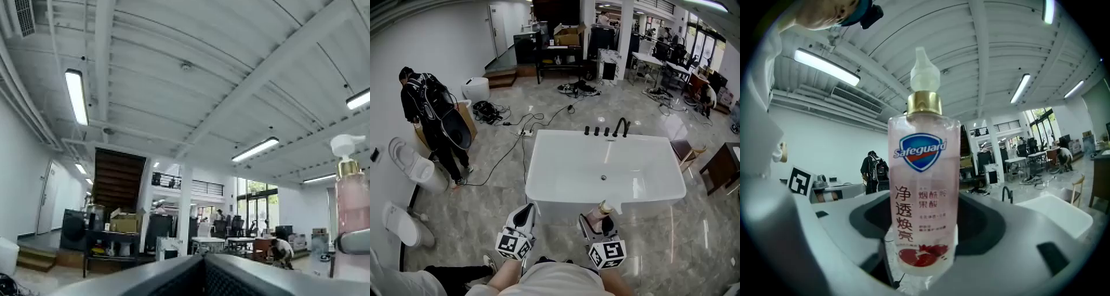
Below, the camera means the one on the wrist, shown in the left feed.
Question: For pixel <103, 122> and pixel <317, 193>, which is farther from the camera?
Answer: Pixel <317, 193>.

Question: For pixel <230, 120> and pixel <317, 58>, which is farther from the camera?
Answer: Pixel <230, 120>.

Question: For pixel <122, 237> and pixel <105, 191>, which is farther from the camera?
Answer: Pixel <105, 191>.

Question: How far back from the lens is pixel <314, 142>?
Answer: 8.7 feet.

